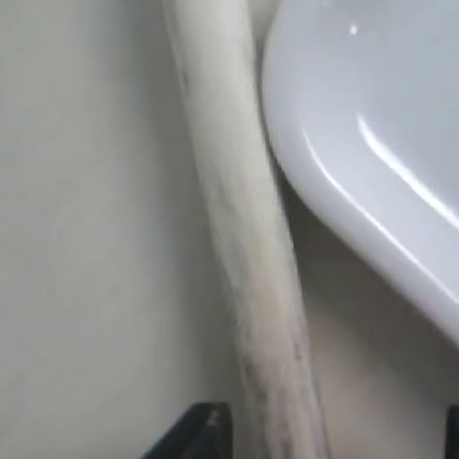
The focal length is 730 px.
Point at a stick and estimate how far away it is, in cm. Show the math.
Position in the image: (256, 282)
Opposite edges: (226, 287), (298, 273)
Size in the image = sqrt((298 - 226)^2 + (287 - 273)^2) = 73 px
Actual size ≈ 1.3 cm
Distance from the camera = focal length * actual size / size in the image = 730 * 1.3 / 73 = 13.0 cm
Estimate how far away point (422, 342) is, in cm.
14.2
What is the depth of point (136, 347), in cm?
13.8
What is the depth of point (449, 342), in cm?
14.2
